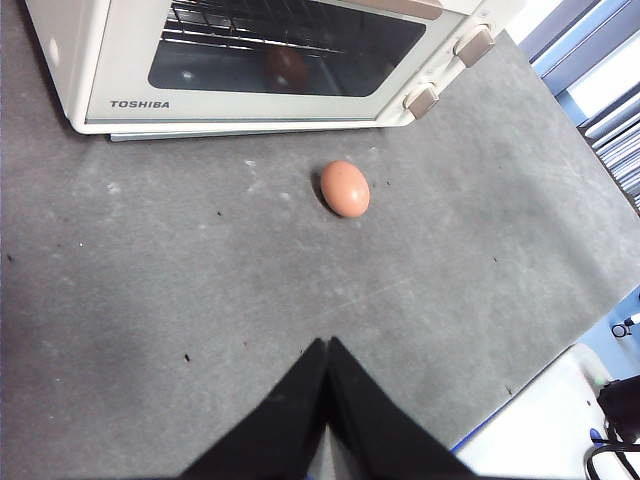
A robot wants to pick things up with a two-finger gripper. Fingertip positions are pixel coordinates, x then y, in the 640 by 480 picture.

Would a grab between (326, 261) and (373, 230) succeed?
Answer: No

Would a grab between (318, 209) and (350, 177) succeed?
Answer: Yes

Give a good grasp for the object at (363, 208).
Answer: [[313, 166], [370, 217]]

